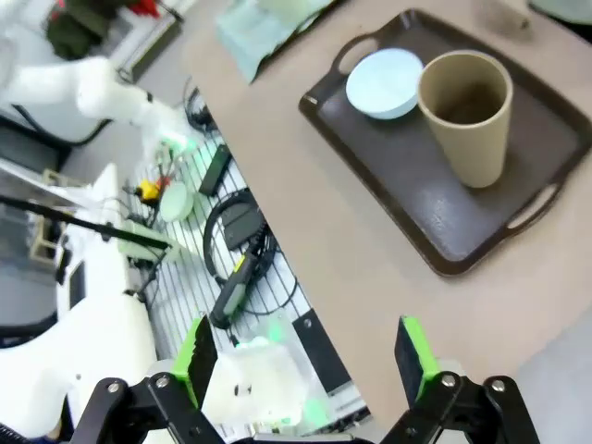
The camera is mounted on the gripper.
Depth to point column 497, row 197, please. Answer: 35.6 centimeters.
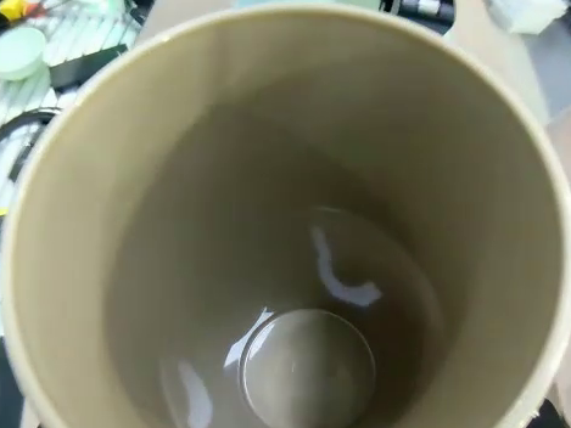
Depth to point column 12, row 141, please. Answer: 61.7 centimeters.
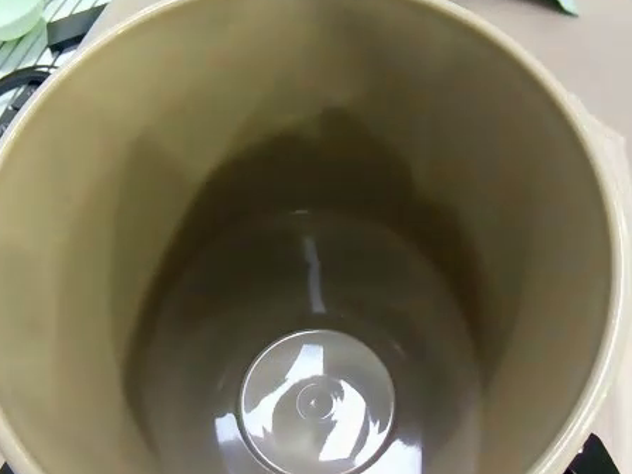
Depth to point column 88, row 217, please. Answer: 10.6 centimeters.
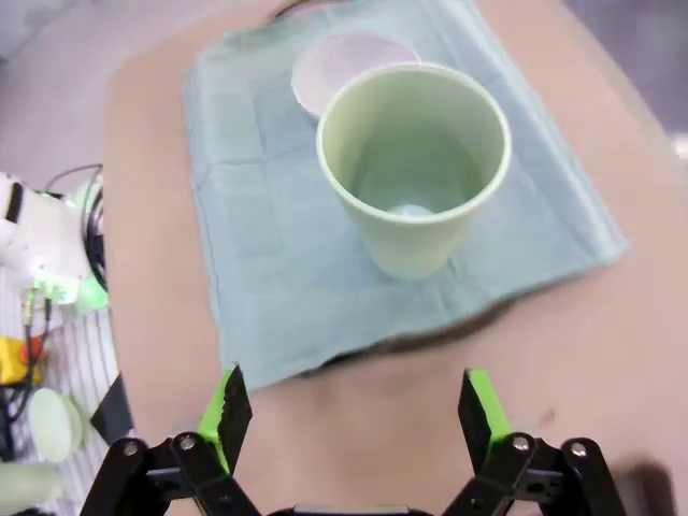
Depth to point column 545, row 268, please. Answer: 27.6 centimeters.
